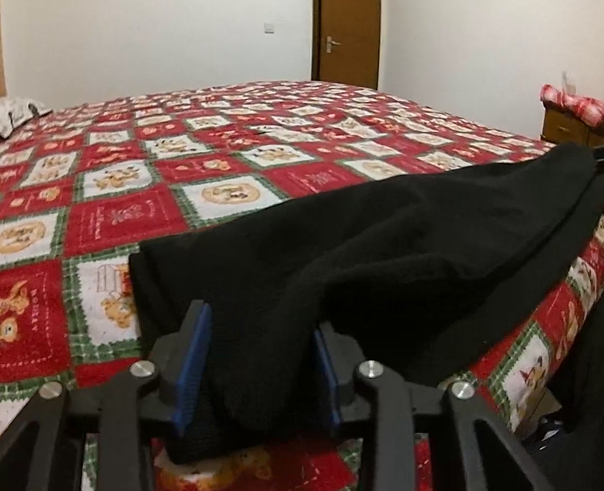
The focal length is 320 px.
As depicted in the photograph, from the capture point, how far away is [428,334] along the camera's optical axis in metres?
0.155

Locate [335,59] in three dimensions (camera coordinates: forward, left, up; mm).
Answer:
(2601, -370, 1734)

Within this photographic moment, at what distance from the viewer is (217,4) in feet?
5.990

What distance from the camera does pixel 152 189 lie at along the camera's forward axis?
0.269 metres

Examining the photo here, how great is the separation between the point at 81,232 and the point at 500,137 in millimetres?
901

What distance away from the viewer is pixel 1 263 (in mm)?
151

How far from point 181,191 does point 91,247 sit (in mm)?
106

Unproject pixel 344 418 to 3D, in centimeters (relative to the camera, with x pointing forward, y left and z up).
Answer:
(6.8, -1.2, -4.2)

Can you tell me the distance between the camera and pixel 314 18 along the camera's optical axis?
232.1 cm

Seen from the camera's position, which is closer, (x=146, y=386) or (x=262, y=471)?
(x=146, y=386)

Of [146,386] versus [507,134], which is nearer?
[146,386]

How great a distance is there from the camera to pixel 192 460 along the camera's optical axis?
10.0cm

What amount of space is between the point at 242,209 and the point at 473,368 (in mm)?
206

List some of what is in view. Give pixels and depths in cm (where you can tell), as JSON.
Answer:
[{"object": "brown door", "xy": [345, 16], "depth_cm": 241.8}, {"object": "wooden cabinet", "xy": [567, 125]}]

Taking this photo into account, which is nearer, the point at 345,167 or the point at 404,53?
the point at 345,167

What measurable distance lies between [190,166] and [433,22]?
3.049 meters

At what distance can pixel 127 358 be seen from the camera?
0.125 meters

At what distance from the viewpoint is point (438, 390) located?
3.05 inches
